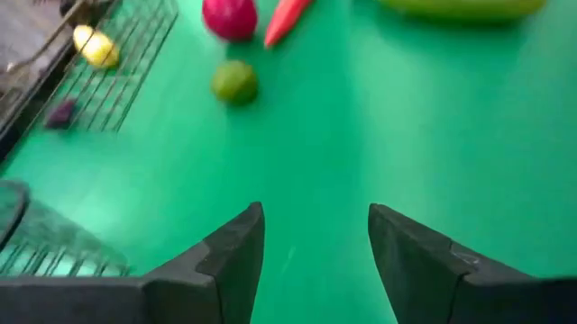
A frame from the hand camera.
hand-frame displacement to the red fruit at column 229, row 14: left by 9cm, then up by 11cm, then forward by 29cm
hand-frame displacement to the small yellow-green round fruit at column 235, row 82: left by 7cm, then up by 3cm, then forward by 22cm
